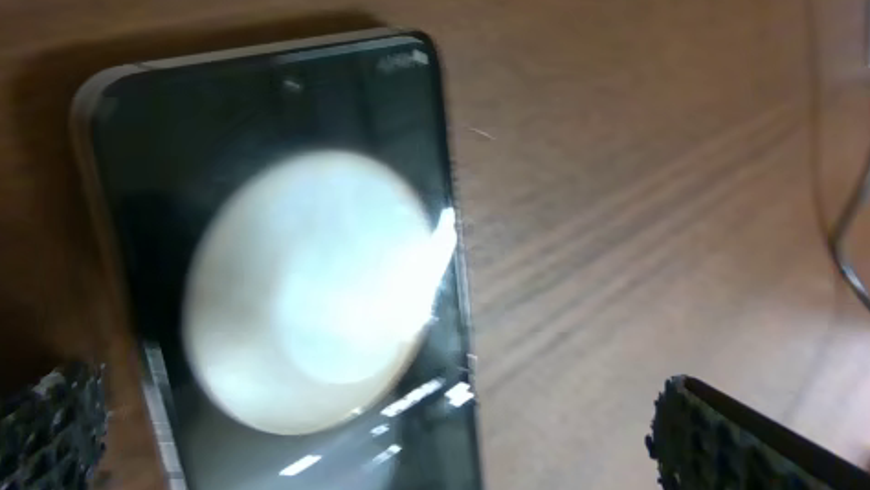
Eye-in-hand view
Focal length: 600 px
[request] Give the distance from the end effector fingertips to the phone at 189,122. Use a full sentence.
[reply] Distance from the claw tips to the phone at 189,122 is estimated at 2.2 in.
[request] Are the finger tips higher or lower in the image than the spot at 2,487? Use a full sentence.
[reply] In the image, the finger tips appear higher than the spot at 2,487.
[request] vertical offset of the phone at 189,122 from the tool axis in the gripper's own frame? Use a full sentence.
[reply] The gripper's vertical error to the phone at 189,122, expressed in its own frame, is 1.6 in up.
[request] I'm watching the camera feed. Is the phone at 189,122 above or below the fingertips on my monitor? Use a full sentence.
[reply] In the camera image, the phone at 189,122 is above the fingertips.
